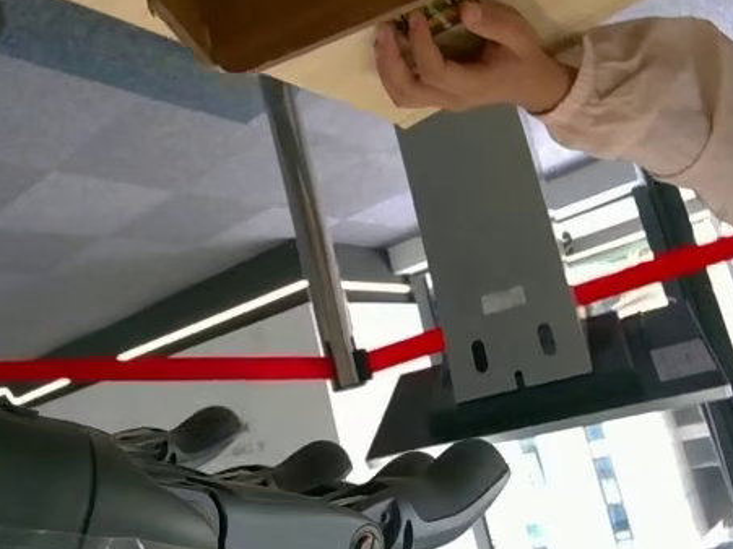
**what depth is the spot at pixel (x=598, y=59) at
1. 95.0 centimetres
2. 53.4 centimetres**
2

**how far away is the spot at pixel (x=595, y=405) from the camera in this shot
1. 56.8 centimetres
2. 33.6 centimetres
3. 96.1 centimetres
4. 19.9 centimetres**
3

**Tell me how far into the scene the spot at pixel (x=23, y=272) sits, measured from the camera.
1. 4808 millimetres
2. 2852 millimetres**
2

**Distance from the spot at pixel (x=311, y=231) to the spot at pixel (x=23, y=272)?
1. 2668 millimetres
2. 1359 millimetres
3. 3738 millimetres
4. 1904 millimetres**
4

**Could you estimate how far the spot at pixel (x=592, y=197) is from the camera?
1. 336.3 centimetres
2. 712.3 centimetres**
1

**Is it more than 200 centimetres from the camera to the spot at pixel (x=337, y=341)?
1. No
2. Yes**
1

